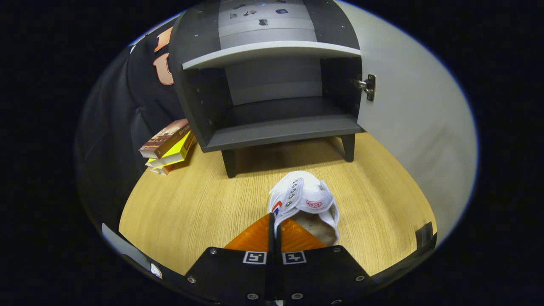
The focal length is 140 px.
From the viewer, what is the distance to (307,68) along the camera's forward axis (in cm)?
39.0

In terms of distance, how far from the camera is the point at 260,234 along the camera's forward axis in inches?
3.92

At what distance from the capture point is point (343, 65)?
237mm

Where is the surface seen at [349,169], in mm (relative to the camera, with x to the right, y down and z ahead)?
(188, 31, 316)

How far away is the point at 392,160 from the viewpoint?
1.031 feet

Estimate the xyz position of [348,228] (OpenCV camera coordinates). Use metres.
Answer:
(0.136, 0.149, 0.204)

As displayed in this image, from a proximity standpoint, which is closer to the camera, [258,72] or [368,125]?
[368,125]

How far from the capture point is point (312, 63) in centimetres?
37.5

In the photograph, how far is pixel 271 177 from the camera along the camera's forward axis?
33.3 centimetres

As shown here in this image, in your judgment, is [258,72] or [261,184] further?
[258,72]

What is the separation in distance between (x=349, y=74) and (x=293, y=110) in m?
0.193

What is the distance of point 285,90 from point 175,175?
0.522 meters

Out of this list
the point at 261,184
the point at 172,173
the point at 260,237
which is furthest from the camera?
the point at 172,173

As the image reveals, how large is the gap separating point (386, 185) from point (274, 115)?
0.354 metres

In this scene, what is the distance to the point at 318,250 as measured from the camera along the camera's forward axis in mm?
66

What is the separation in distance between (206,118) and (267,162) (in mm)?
203

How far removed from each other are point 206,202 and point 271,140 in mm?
227

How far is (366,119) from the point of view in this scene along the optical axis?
0.221 metres

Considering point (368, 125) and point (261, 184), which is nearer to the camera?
point (368, 125)

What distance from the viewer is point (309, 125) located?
0.913ft

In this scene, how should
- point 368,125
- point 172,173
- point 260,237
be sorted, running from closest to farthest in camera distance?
point 260,237 → point 368,125 → point 172,173

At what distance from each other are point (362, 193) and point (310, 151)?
19.6 centimetres

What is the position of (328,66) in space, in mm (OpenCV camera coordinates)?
(165, -333, 320)
